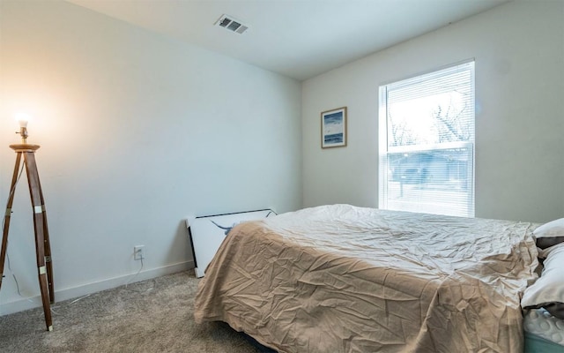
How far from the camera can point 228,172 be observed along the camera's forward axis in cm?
307

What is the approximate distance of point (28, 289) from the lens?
1.92 m

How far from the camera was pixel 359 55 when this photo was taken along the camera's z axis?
305 centimetres

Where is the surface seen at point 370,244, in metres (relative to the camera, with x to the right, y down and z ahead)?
(0.46, 0.35, 1.30)

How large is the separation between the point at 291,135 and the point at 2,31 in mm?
2940

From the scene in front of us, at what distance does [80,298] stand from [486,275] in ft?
9.01

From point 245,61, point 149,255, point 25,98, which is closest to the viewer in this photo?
point 25,98

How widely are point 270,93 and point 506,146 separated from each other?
2.64 meters

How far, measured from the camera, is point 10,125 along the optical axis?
187 centimetres

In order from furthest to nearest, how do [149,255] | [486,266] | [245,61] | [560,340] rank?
[245,61] > [149,255] > [486,266] > [560,340]

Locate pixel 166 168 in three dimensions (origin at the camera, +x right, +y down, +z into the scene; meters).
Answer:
(-1.19, -0.09, 2.58)

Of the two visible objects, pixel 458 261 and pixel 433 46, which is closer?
pixel 458 261

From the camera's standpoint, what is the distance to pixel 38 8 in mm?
1959

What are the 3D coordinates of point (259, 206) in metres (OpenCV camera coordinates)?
(-0.30, 0.40, 3.39)

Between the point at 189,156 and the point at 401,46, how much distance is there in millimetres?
2627

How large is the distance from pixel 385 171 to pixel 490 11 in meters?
1.72

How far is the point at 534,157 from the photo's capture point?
2.04 m

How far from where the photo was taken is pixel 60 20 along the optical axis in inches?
80.4

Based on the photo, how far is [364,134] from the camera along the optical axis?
10.3ft

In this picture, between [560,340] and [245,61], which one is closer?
[560,340]

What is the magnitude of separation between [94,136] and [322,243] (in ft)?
7.12

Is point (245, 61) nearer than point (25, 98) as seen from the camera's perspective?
No

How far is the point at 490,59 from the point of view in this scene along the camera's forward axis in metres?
2.22
